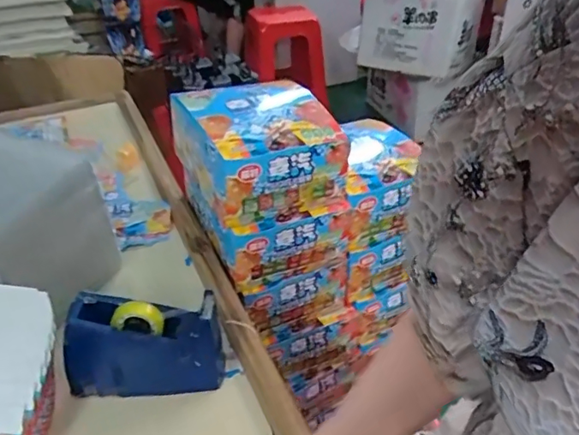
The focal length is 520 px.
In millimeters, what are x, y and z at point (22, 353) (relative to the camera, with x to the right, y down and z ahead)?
(-227, 115, 442)

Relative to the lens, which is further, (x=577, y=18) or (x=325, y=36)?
(x=325, y=36)

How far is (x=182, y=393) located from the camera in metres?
0.480

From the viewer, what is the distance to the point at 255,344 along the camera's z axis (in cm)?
52.0

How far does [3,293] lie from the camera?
1.506 ft

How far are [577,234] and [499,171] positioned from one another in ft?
0.155

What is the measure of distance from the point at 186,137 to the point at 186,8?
213.0 centimetres

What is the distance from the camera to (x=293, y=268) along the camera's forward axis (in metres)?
0.640

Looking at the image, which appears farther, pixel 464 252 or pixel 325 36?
pixel 325 36

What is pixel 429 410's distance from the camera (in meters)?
0.387

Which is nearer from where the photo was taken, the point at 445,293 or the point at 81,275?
the point at 445,293

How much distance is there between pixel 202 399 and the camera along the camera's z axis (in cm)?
47.7

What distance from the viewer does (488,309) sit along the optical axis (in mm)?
243

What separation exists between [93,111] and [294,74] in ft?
4.838

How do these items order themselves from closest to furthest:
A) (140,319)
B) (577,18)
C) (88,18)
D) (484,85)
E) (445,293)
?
(577,18), (484,85), (445,293), (140,319), (88,18)

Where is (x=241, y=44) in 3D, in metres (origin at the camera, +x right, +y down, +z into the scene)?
(-0.235, -0.841, 2.522)

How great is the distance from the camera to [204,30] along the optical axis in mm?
2488

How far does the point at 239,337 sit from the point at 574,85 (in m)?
0.410

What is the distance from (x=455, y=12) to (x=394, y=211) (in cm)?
130.9

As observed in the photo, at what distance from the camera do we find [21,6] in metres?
1.881

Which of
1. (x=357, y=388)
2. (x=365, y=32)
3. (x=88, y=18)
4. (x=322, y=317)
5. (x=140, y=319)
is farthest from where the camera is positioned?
(x=88, y=18)

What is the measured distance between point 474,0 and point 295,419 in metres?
1.684

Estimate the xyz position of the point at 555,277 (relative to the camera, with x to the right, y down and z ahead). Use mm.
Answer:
(105, 24, 204)
